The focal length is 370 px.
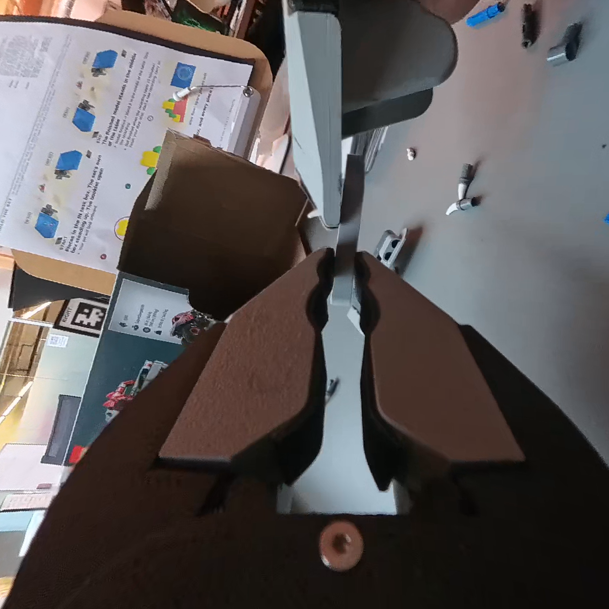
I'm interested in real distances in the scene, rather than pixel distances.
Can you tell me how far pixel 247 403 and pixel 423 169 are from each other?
0.191 metres

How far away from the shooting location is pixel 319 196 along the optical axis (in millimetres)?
130

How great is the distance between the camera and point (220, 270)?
1.343 feet

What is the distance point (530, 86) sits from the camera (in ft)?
0.509

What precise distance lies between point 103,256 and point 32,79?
0.806 ft

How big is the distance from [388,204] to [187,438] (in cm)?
20.8

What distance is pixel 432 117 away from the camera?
218 millimetres

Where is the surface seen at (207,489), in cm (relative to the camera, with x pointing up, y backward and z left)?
(-3.0, -6.4, 1.5)

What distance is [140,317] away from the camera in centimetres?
32.3

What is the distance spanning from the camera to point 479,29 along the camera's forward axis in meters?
0.196

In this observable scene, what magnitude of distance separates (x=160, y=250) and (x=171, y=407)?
334 mm

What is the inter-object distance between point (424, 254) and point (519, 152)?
2.61 inches

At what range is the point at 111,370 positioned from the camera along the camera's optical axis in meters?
0.353

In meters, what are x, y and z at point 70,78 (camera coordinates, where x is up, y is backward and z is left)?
(0.274, -0.470, 0.278)

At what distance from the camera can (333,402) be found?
244 mm

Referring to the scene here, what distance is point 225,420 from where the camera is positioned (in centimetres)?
7.4

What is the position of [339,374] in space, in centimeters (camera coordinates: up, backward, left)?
(-4.6, -24.5, -2.5)
